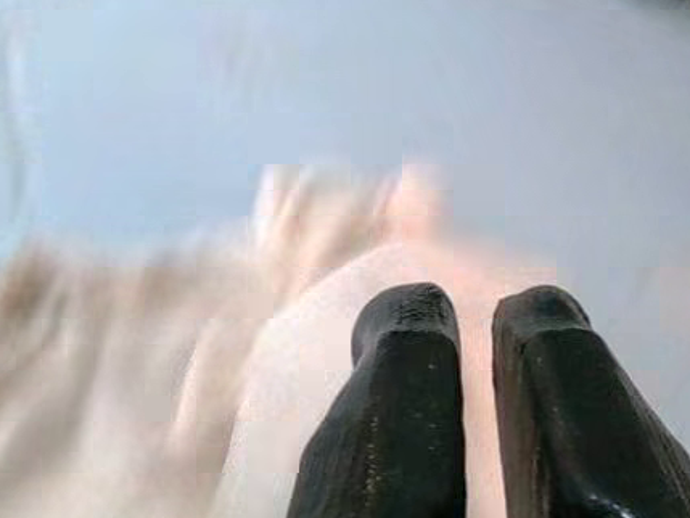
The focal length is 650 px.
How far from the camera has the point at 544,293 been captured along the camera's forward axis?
0.095 metres

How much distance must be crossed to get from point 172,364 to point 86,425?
0.115 ft

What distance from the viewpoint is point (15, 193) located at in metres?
0.271

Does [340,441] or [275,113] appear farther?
[275,113]

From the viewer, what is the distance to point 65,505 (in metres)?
0.200

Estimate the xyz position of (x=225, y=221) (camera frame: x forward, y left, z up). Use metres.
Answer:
(0.287, 0.051, 0.016)

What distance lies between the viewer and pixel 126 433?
0.219 metres

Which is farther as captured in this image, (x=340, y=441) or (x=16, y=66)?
(x=16, y=66)

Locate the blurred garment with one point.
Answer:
[322,311]

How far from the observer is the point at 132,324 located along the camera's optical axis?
0.244 meters

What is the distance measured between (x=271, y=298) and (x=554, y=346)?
0.654ft

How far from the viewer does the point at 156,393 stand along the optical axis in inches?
9.09

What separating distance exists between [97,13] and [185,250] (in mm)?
168

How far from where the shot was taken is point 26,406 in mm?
215

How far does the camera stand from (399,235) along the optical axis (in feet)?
1.013

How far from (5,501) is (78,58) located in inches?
8.64

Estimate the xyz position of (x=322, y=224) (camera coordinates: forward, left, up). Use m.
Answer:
(0.299, 0.010, 0.015)

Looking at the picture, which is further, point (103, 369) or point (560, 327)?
point (103, 369)
